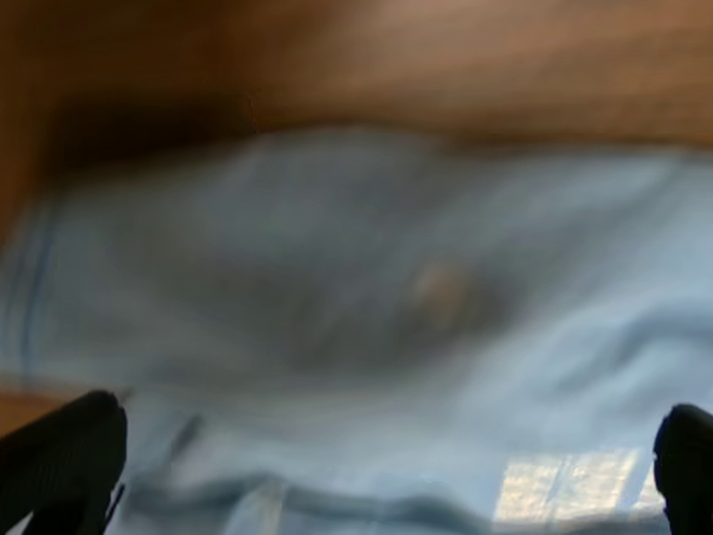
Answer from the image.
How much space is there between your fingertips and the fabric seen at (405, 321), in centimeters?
Something like 8.1 centimeters.

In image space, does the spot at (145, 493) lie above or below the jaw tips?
In the photo, the spot at (145, 493) is below the jaw tips.

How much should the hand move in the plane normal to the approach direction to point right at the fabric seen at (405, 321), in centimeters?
It's 0.4 centimeters right and 3.2 centimeters down in the gripper's frame.

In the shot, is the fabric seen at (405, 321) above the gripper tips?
Yes.

